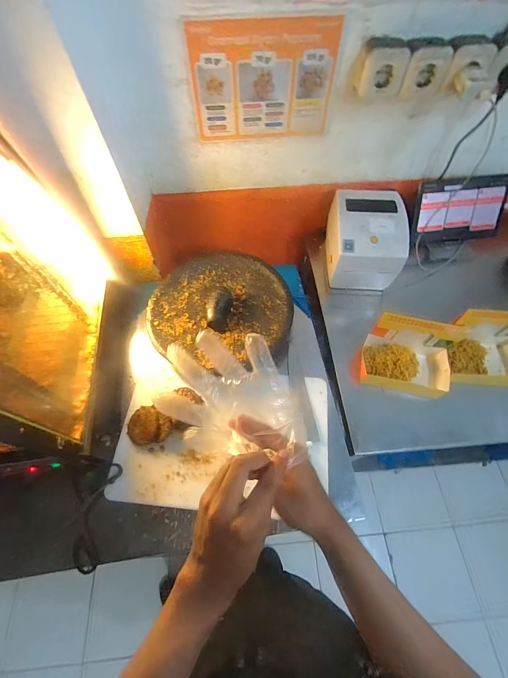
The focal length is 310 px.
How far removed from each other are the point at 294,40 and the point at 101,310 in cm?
64.6

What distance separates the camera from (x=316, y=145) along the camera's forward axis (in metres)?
0.74

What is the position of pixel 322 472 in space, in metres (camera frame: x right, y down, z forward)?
(0.141, 0.273, 0.640)

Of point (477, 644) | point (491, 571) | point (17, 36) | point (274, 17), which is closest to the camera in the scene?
point (17, 36)

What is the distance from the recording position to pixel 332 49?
1.924ft

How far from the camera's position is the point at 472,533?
1461 mm

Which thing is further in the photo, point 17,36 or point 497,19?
point 497,19

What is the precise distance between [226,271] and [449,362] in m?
0.59

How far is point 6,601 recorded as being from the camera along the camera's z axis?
3.887 feet

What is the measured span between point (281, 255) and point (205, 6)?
0.56 meters

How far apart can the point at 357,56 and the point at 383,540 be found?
156.2cm

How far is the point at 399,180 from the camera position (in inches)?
32.43

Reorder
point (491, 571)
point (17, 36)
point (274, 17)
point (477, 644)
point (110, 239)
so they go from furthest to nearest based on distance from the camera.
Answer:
point (491, 571) → point (477, 644) → point (110, 239) → point (274, 17) → point (17, 36)

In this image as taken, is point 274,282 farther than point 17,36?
Yes

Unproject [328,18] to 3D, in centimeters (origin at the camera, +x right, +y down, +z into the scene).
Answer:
(13.0, -56.2, 54.7)

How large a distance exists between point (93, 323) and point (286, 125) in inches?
24.17

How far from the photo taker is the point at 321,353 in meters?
0.77

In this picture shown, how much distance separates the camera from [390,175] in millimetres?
830

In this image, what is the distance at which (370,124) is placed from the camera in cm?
69.2

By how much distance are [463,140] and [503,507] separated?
1.45 m

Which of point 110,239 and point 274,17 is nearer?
point 274,17

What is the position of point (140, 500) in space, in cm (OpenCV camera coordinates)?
(-22.3, 31.8, 61.5)

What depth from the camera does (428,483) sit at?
1341 millimetres
